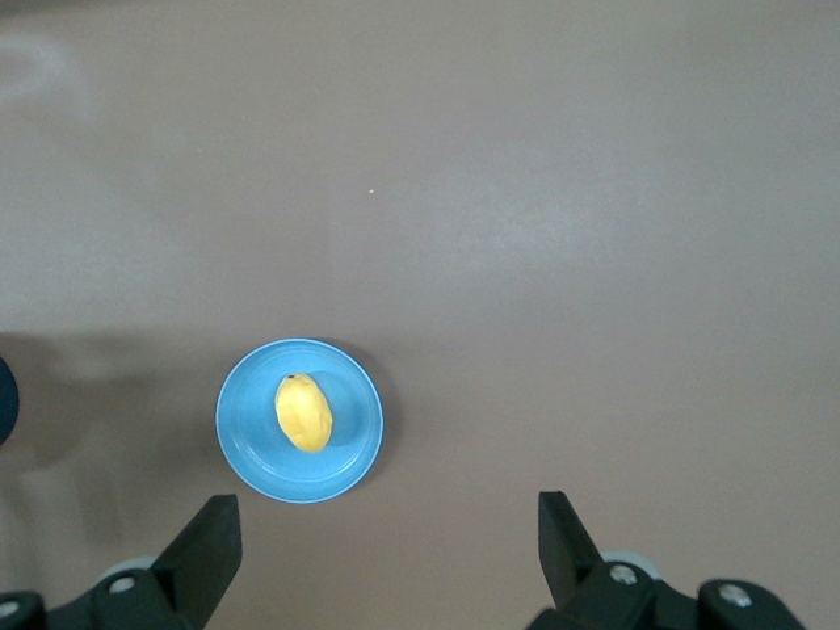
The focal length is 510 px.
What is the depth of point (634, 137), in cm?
58.0
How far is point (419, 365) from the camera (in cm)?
60.6
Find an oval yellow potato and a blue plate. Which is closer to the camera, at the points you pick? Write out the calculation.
Oval yellow potato: pixel (305, 416), depth ≈ 54.6 cm
Blue plate: pixel (293, 475), depth ≈ 61.1 cm
Comparison: 54.6 < 61.1
Closer: oval yellow potato
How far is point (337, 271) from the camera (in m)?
0.600
